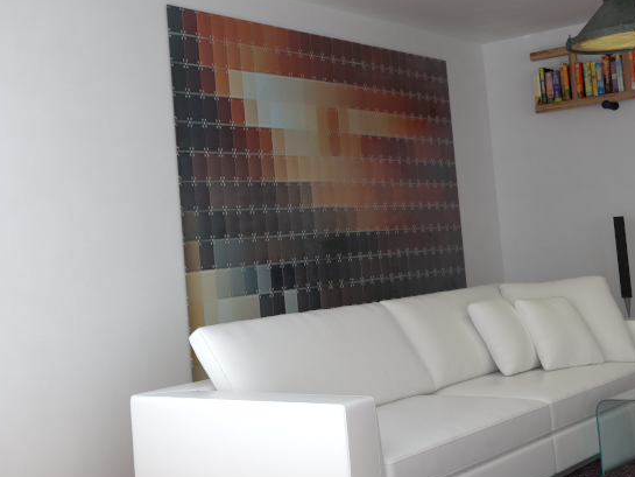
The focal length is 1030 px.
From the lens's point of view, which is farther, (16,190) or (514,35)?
(514,35)

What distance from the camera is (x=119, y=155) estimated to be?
4556mm

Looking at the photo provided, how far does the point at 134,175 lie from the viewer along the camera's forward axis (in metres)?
4.63

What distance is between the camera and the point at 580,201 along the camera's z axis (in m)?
7.27

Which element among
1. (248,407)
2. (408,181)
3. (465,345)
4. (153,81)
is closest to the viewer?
(248,407)

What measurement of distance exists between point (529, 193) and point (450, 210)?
2.56 ft

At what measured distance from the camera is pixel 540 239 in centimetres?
745

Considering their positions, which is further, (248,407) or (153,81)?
(153,81)

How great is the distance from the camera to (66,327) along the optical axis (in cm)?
425

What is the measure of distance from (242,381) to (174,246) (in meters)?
1.12

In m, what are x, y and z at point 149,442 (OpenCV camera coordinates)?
(-0.62, 0.75, 3.81)

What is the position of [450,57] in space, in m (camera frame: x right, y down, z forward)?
(0.91, -1.25, 7.21)

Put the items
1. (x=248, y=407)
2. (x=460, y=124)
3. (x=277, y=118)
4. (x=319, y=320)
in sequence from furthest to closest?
(x=460, y=124) → (x=277, y=118) → (x=319, y=320) → (x=248, y=407)

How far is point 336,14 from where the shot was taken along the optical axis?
6087 millimetres

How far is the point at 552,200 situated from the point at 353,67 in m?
2.00

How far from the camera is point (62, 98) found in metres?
4.30

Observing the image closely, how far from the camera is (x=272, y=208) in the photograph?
17.8ft

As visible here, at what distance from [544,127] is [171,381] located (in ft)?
12.3

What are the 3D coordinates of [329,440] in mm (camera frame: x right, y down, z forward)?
(33, 639, 3350)

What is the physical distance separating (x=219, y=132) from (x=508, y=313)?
1.72 metres

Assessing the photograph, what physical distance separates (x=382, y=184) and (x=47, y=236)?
8.67 ft

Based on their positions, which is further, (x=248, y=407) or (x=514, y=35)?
(x=514, y=35)

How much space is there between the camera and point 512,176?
7.55m
